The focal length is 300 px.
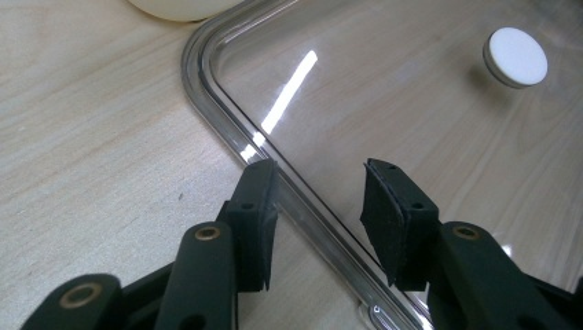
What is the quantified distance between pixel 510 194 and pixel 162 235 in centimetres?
16.7

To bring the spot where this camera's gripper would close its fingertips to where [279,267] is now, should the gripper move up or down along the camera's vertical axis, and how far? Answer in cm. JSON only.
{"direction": "down", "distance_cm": 2.9}

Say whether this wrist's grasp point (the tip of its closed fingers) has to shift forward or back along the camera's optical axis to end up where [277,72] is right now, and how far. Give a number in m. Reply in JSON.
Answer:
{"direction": "forward", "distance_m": 0.025}

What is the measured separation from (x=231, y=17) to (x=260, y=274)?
0.397 ft

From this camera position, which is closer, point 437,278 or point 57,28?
point 437,278

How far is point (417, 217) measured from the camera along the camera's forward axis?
0.225 feet

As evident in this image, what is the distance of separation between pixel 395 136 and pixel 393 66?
45 millimetres

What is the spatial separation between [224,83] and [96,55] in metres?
0.050

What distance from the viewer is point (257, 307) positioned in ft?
0.328

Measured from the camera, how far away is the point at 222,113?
122mm

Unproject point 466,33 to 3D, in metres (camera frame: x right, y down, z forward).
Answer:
(0.117, -0.088, 0.198)

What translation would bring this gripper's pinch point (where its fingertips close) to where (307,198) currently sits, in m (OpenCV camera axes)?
(-0.003, 0.006, 0.006)

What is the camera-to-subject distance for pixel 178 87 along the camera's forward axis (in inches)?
4.78

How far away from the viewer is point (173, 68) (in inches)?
4.88

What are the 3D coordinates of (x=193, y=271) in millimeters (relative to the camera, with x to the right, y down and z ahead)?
(-19, 20, 56)

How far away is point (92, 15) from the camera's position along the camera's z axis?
0.401 feet

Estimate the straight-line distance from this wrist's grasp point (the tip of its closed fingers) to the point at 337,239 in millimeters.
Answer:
24

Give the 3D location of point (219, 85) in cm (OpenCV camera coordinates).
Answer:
(-3.1, -3.4, 12.7)

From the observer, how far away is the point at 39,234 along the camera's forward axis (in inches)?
3.55

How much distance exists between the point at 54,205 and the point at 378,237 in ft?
0.331

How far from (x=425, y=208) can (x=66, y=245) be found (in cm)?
10.4

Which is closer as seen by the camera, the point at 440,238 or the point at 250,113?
the point at 440,238

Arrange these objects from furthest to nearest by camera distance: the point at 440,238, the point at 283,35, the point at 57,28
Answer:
1. the point at 283,35
2. the point at 57,28
3. the point at 440,238

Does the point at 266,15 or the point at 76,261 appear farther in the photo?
the point at 266,15

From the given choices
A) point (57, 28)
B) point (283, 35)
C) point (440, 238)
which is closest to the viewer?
point (440, 238)

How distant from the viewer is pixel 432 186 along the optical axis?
141mm

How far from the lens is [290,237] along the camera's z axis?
11.2 cm
